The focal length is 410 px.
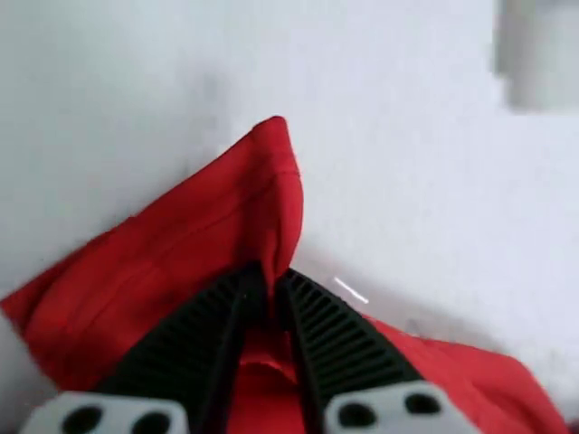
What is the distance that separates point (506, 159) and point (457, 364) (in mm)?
82

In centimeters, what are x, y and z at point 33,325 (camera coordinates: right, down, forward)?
(-9.4, 4.0, 15.1)

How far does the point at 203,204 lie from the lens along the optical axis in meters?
0.148

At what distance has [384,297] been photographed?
0.563 ft

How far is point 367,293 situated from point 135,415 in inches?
4.58

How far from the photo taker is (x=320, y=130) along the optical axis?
16.0 cm

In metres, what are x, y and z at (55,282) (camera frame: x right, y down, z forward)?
(-0.086, 0.024, 0.152)

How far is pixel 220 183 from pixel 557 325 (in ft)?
0.502

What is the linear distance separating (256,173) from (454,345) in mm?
102

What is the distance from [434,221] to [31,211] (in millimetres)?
162

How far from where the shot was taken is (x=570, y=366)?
6.95 inches

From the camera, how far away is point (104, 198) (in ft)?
0.534

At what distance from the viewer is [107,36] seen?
154 mm

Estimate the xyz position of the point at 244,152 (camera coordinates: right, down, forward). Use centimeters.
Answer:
(-1.5, -2.2, 14.3)

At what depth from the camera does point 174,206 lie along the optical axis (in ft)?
0.494

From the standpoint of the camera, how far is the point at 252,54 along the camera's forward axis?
6.13 inches

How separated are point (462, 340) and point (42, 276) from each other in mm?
174

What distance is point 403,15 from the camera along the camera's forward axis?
154mm
